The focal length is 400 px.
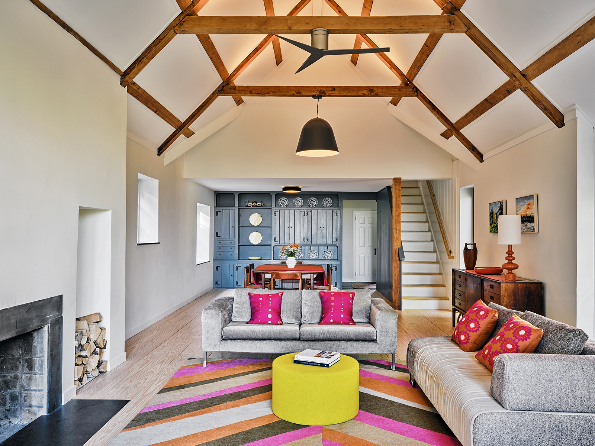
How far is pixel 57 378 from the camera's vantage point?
3.13 m

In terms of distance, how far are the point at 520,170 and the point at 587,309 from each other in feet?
6.21

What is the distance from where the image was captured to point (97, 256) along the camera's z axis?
13.0 ft

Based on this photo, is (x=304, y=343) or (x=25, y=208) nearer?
(x=25, y=208)

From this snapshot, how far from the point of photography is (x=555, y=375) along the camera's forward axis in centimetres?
217

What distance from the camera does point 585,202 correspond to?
3.93 m

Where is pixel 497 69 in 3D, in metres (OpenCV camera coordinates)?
(2.14, -1.64, 4.30)

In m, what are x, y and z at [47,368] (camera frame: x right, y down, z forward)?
(-1.87, 1.09, 3.00)

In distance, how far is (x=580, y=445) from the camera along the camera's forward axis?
2.12 meters

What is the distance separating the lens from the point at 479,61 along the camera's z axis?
4.39 m

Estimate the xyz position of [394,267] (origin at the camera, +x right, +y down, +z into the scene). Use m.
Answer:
(1.80, 0.83, 7.47)

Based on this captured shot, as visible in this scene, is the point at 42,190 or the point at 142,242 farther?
the point at 142,242

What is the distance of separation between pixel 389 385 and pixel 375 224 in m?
7.94

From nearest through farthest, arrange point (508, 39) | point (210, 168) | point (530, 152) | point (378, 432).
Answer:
point (378, 432), point (508, 39), point (530, 152), point (210, 168)

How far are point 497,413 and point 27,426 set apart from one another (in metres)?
3.08

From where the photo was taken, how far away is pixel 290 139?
7434 millimetres

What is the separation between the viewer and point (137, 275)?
554 cm

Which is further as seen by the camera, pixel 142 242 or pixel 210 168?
pixel 210 168

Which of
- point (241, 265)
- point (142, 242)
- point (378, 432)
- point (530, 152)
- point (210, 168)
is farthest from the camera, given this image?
point (241, 265)

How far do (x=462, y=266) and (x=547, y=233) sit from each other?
274 cm

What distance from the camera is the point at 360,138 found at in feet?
24.3

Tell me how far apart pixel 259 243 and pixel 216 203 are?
1.47 meters

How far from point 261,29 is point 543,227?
12.4 feet
